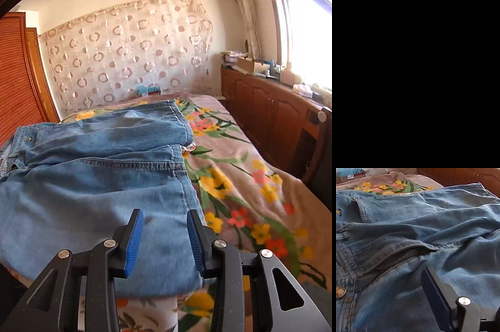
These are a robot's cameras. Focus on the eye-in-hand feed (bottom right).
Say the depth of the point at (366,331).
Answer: 5.7 inches
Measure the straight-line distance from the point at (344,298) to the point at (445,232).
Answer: 7.2 inches
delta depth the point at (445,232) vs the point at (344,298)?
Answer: 3.6 inches
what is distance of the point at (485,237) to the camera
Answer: 10.7 inches
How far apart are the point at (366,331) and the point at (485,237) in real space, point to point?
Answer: 9.4 inches
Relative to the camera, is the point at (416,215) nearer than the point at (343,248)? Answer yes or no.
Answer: No
